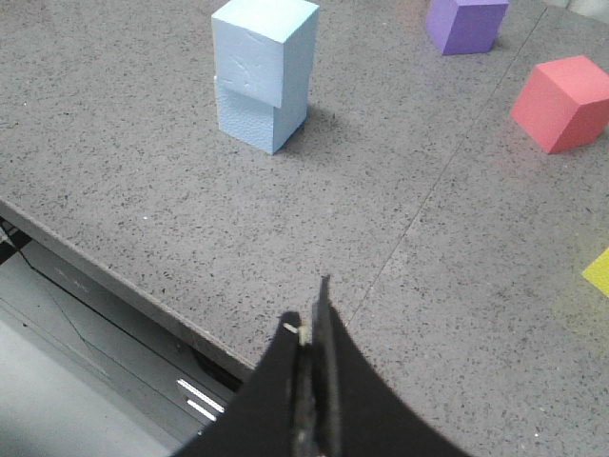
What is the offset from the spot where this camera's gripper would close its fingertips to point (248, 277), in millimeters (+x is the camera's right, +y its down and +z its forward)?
(-42, 12, 230)

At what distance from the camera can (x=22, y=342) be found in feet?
3.849

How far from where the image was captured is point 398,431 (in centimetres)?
6.6

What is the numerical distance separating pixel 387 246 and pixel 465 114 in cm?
19.4

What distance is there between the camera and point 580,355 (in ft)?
1.081

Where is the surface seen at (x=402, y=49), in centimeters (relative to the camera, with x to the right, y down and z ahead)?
(11.7, -19.5, 54.5)

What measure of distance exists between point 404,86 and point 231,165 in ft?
0.708

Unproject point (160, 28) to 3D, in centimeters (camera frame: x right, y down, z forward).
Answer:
(-15.9, -21.3, 53.2)

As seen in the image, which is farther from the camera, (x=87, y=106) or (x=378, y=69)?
(x=378, y=69)

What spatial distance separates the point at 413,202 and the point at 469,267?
0.072 m

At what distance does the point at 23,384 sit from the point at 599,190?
48.20 inches

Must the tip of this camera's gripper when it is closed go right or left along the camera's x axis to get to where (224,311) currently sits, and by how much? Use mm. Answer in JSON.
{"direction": "left", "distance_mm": 57}

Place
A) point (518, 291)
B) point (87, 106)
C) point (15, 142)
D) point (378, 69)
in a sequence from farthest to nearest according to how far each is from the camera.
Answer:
1. point (378, 69)
2. point (87, 106)
3. point (15, 142)
4. point (518, 291)

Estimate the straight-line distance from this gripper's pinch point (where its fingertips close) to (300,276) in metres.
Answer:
0.234

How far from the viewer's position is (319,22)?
567mm

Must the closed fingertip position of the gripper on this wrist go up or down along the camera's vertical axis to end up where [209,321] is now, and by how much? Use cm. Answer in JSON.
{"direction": "down", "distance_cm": 3.9}

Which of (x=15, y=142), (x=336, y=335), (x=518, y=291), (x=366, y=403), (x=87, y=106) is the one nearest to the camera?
(x=366, y=403)

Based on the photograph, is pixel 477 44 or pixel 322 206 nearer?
pixel 322 206

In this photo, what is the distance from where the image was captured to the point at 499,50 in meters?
0.558

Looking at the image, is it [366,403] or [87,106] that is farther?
[87,106]

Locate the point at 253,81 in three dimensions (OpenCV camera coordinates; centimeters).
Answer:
(-3.8, -10.7, 36.9)

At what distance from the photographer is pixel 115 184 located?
0.390 meters

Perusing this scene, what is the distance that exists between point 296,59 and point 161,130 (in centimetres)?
14.9

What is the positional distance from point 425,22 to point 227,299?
16.88 inches

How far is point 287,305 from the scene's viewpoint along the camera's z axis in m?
0.335

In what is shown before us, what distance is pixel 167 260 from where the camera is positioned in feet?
1.146

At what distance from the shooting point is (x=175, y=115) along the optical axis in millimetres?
447
